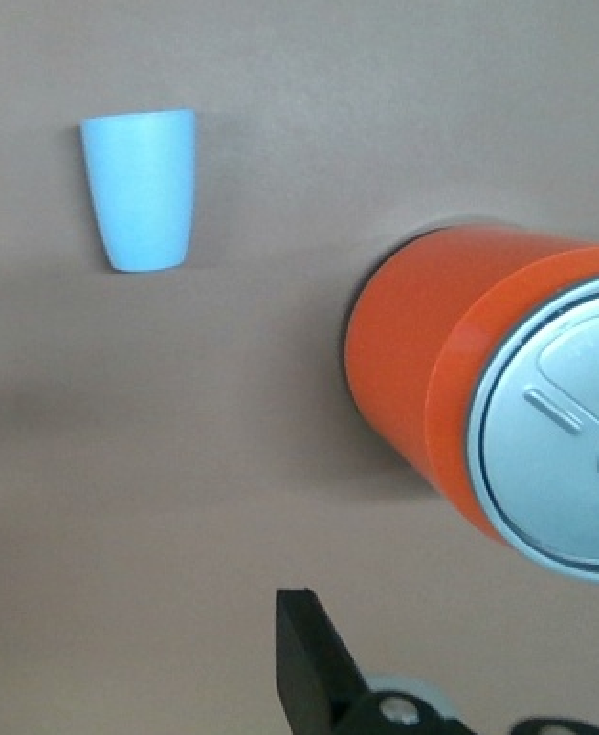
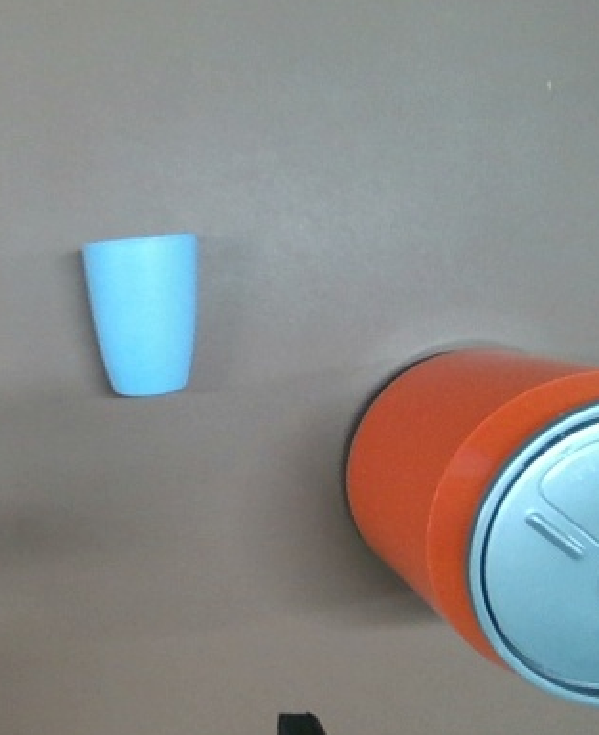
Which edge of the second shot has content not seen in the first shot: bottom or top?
Top
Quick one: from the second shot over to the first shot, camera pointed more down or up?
Down
